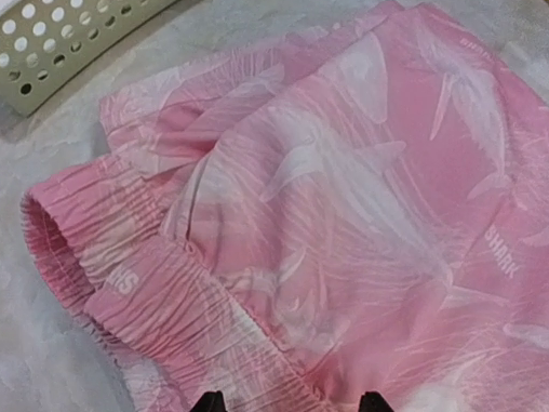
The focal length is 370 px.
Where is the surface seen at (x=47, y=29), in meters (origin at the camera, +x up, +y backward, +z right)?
(0.112, -0.184, -0.144)

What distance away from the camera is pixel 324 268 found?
12.9cm

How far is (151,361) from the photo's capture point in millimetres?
134

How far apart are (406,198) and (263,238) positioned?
0.191 ft

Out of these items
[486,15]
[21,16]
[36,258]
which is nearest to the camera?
[36,258]

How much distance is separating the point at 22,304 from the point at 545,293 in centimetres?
25.9

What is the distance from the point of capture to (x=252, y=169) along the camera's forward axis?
0.140m

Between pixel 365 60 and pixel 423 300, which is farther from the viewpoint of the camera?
pixel 365 60

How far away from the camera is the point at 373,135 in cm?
14.5

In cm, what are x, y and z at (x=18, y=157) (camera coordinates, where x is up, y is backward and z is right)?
(3.4, -20.6, -17.2)

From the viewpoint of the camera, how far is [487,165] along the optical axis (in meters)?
0.142

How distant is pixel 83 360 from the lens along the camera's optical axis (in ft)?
0.511

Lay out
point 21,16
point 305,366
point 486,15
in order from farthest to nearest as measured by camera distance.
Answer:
point 486,15
point 21,16
point 305,366

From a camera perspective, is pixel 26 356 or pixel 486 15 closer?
pixel 26 356

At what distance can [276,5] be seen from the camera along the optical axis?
251mm

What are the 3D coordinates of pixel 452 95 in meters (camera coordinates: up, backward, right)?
(0.052, -0.153, 0.083)

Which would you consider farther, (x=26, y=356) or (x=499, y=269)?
(x=26, y=356)

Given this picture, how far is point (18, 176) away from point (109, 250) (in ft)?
0.439

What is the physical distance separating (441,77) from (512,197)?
0.216 ft

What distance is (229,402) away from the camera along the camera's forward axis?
114mm

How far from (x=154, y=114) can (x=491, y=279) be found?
0.187 m

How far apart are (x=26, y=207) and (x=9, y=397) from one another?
11.3 cm

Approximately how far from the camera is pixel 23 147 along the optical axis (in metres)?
0.209
